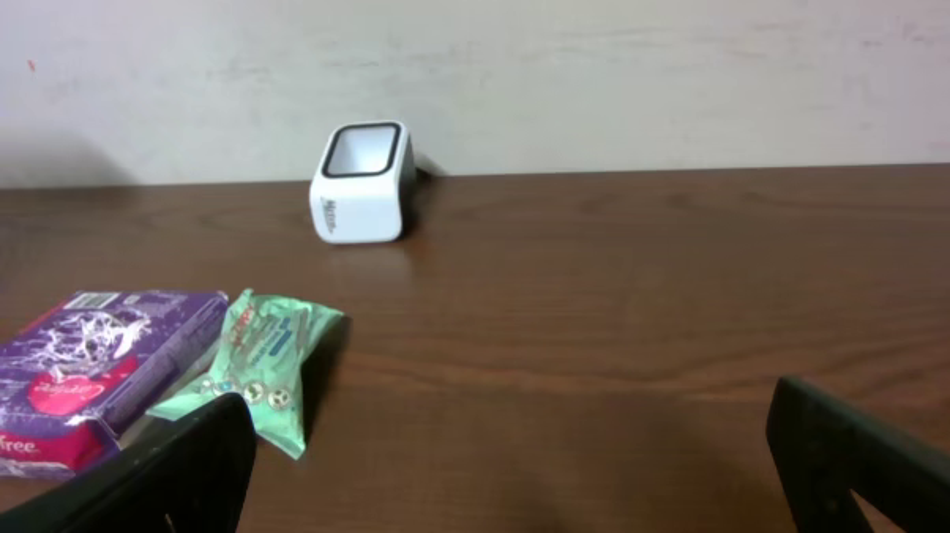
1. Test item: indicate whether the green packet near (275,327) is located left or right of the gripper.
Left, judging by the image.
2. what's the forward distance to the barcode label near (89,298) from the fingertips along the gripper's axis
Around 231 mm forward.
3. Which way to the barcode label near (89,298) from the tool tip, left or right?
Left, I think.
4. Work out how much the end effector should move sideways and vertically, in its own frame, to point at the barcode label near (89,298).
You'd move 287 mm left and 107 mm down.
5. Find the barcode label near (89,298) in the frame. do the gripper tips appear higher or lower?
In the frame, the gripper tips appear lower than the barcode label near (89,298).
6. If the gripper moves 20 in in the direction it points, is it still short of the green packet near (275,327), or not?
No
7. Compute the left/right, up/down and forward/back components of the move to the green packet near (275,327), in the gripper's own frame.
Shift 152 mm left, 119 mm down and 215 mm forward.
